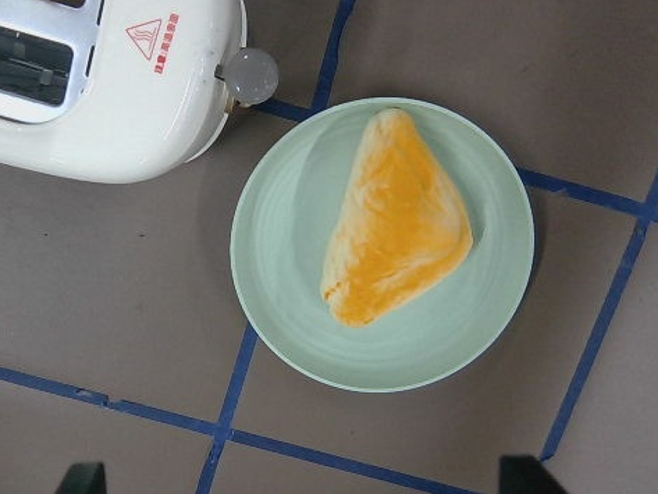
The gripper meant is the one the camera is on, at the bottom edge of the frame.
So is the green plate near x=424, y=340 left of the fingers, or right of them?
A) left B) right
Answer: B
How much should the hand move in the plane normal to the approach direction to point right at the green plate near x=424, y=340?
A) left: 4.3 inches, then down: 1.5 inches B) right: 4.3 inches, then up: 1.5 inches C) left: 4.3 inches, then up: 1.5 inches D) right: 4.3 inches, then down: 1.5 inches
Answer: D
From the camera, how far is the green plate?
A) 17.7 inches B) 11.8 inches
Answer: A
